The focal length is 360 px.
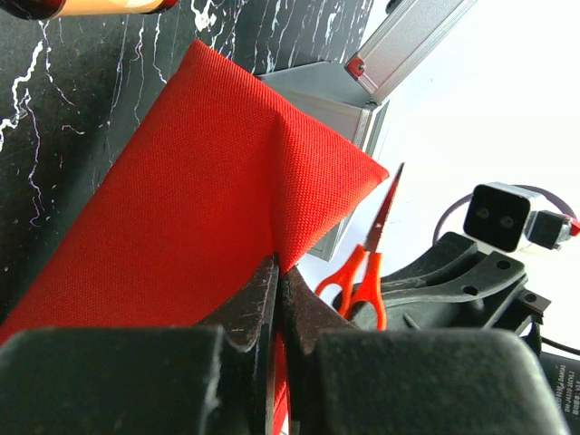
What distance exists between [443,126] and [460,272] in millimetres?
577

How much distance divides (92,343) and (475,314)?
0.23 meters

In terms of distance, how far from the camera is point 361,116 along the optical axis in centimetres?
28.9

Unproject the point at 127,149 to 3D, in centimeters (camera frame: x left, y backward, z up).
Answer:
(7.4, -16.7, 3.3)

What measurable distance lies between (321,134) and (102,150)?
0.399ft

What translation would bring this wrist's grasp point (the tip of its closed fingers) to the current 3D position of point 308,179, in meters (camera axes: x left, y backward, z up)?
(-0.012, 0.005, 0.035)

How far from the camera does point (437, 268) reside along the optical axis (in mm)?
220

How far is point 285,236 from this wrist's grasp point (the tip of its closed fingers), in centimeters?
1.7

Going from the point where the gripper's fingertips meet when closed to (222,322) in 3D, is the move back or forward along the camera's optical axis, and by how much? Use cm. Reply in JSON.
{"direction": "back", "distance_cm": 6.8}

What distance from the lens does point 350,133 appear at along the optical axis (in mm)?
299

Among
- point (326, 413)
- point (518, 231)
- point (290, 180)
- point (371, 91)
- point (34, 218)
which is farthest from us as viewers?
point (371, 91)

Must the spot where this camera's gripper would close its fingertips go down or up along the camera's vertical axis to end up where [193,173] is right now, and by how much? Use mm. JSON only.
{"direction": "up", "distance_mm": 40}

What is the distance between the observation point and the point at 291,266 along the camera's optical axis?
13.3cm

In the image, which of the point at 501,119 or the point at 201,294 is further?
the point at 501,119

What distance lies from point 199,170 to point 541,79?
764 mm

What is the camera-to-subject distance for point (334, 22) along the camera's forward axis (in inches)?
19.48

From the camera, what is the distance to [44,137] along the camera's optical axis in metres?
0.16

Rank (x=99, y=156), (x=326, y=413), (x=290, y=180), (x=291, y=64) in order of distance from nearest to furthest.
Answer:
1. (x=326, y=413)
2. (x=290, y=180)
3. (x=99, y=156)
4. (x=291, y=64)

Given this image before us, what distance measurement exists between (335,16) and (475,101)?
0.37 meters

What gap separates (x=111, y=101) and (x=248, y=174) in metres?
0.09

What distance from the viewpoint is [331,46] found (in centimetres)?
51.9

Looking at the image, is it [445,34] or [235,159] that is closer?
[235,159]

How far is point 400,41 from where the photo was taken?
0.839 ft

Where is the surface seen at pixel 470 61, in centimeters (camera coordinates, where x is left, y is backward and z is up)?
(-36.6, -68.7, 31.1)

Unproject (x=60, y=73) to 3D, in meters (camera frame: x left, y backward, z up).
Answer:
(0.100, -0.157, 0.065)

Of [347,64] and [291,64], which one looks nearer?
[347,64]

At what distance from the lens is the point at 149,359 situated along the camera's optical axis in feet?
0.10
